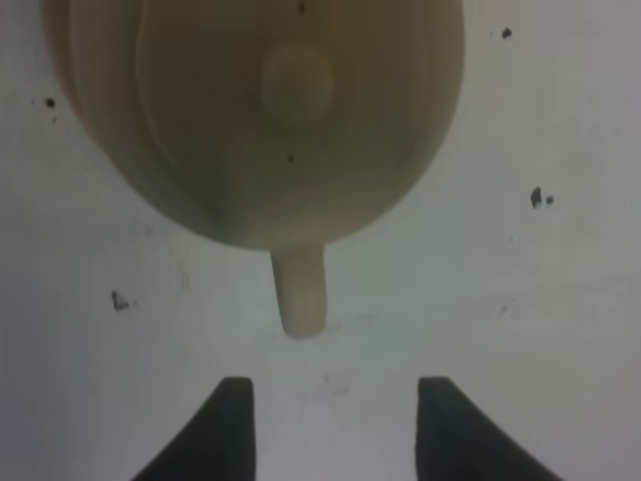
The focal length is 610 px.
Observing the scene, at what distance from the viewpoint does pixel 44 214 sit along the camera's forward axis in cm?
18.2

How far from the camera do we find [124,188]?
18.3 centimetres

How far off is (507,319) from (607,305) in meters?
0.042

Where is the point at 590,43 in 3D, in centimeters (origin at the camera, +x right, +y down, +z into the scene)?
(8.2, -6.2, 18.9)

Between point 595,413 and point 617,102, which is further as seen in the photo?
point 595,413

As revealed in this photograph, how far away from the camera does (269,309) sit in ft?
0.697

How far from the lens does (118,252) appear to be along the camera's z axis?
7.55 inches

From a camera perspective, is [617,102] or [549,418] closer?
[617,102]

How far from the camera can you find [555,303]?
23.5cm

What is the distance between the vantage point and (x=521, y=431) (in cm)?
26.5

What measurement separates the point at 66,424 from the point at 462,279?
0.151m

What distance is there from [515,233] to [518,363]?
6.0 centimetres

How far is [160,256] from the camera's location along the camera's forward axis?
19.5cm

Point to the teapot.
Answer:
[291, 120]

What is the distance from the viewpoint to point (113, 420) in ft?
0.723

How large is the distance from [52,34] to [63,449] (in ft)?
0.476

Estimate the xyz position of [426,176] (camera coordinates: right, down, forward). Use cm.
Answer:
(3.3, -2.2, 20.0)
